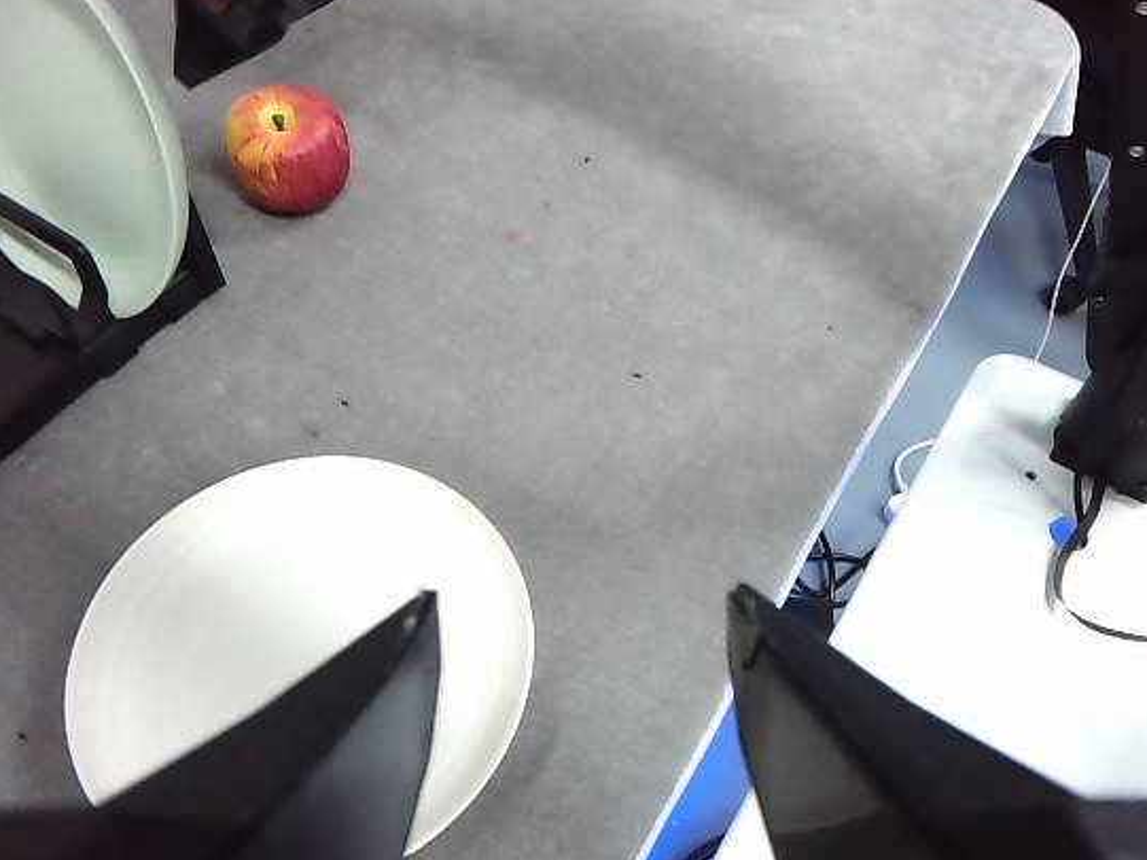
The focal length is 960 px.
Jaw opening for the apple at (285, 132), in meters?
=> About 0.070 m, judging by the image.
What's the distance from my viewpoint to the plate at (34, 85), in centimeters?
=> Roughly 51.3 cm.
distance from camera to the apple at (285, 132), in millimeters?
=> Roughly 567 mm from the viewpoint.
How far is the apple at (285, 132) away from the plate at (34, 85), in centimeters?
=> About 12.8 cm, straight-line.
